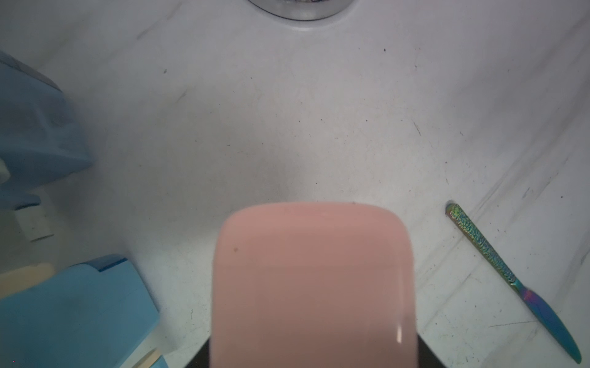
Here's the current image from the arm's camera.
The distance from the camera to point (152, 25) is 6 in.
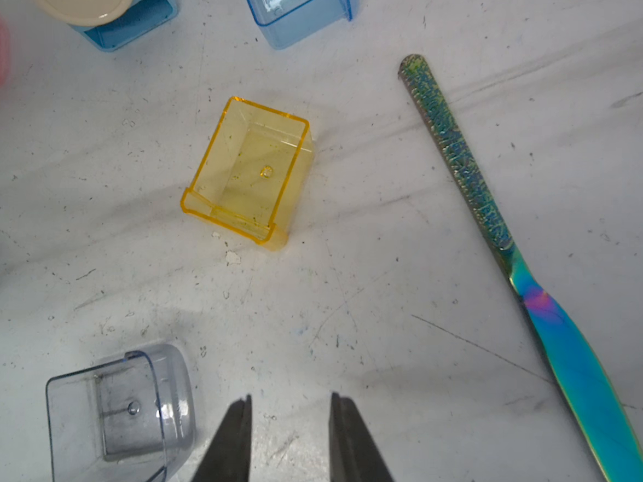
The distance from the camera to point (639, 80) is 7 in.
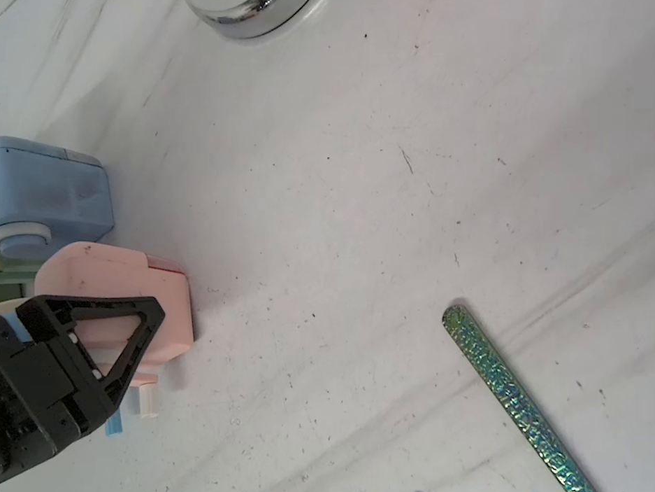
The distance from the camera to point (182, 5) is 16 in.
